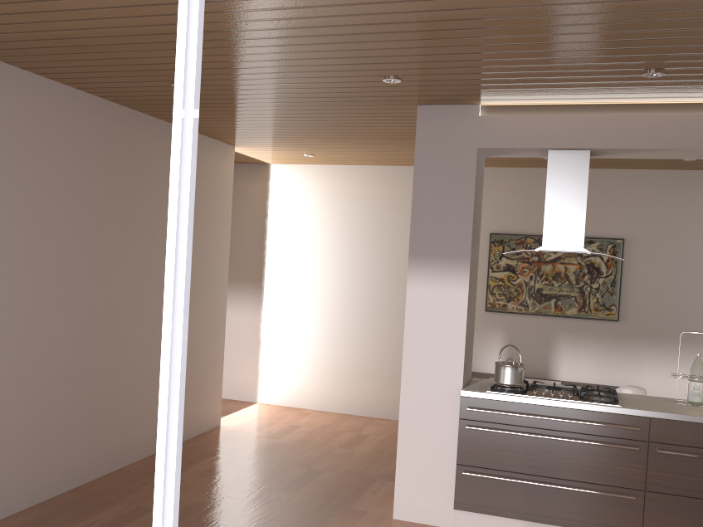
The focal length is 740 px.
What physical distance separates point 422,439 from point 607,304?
326 cm

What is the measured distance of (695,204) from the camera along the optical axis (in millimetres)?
6997

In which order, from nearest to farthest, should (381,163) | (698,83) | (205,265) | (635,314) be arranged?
(698,83) < (205,265) < (635,314) < (381,163)

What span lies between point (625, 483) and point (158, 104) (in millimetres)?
3936

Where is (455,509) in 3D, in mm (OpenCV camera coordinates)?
(651, 1543, 4603)

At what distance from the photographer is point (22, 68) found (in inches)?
171

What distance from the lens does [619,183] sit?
23.6 feet

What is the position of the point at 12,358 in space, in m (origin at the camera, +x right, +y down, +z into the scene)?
(-2.04, 0.57, 4.38)

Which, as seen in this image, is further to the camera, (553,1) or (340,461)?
(340,461)

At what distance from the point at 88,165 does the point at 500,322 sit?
4.34 m

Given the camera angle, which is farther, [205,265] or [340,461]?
[205,265]

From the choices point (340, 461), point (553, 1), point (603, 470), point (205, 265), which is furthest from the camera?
point (205, 265)

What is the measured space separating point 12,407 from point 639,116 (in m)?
4.14

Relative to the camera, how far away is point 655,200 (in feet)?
23.3

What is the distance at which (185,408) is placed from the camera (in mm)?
6416

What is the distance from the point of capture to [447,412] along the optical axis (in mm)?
4702

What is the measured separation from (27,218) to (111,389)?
4.99 ft

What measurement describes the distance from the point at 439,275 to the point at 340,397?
362 centimetres

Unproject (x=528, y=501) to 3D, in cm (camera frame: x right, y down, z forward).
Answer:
(108, 145, 447)

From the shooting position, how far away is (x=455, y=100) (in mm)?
4598

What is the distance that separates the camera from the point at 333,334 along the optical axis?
803cm

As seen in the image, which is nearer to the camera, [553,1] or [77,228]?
[553,1]

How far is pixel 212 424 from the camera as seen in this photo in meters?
6.93
